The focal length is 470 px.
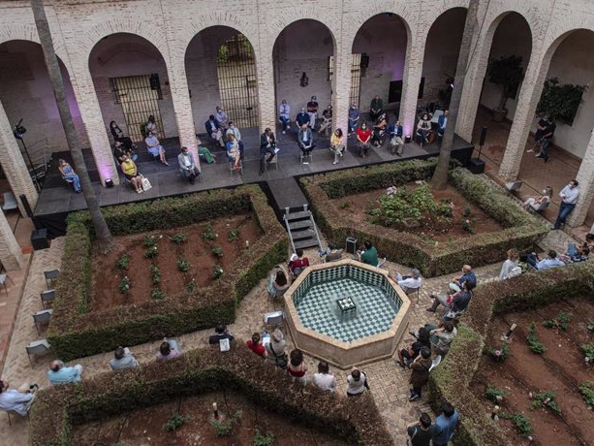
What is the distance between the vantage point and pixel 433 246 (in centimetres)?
1212

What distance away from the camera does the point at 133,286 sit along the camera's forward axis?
11929 millimetres

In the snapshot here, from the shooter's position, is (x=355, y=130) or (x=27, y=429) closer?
(x=27, y=429)

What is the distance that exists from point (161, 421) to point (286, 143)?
11.1 metres

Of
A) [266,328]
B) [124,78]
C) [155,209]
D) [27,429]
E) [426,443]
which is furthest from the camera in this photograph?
[124,78]

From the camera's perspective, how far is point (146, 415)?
29.8 ft

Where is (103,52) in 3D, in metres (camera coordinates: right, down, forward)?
(-6.71, -5.88, 16.30)

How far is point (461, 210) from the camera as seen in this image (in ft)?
47.7

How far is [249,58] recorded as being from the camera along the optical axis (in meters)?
18.0

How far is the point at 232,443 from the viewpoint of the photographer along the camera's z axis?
8532mm

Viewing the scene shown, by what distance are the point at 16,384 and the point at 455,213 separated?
12205mm

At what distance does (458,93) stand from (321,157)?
496 cm

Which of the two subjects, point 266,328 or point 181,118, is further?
point 181,118

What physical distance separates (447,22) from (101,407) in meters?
18.4

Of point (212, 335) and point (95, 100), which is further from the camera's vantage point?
point (95, 100)

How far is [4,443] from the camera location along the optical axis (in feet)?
28.8

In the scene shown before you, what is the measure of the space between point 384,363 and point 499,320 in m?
2.96

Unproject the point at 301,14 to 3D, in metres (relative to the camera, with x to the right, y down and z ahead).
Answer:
(0.15, -6.34, 14.27)

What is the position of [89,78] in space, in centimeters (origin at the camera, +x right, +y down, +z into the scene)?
(-593, -414, 1348)

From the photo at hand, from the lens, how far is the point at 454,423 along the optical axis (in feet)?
25.2

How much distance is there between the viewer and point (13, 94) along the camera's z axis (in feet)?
53.7

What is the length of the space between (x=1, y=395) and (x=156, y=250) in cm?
523

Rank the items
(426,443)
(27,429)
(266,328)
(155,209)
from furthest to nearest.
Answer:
(155,209)
(266,328)
(27,429)
(426,443)
